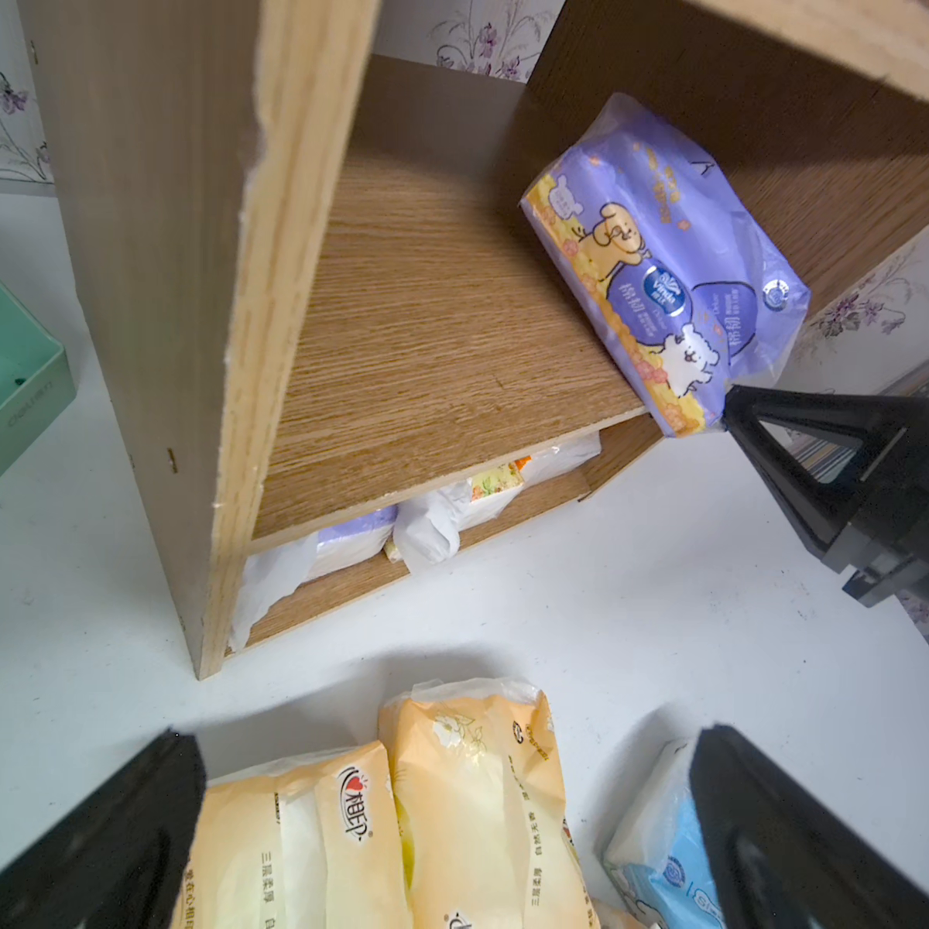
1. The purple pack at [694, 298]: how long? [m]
About 0.135 metres.
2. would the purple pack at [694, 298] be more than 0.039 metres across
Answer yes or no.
Yes.
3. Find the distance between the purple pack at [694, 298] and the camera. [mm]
About 241 millimetres.
